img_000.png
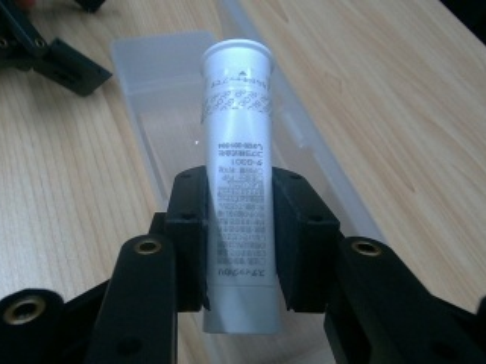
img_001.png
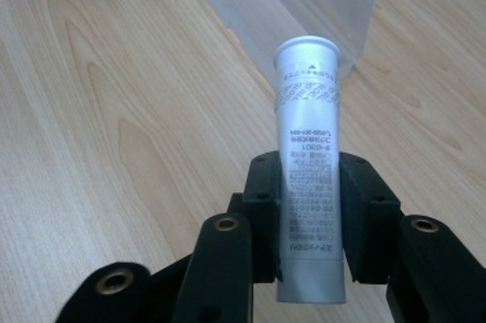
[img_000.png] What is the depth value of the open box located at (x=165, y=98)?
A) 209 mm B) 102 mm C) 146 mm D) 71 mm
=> A)
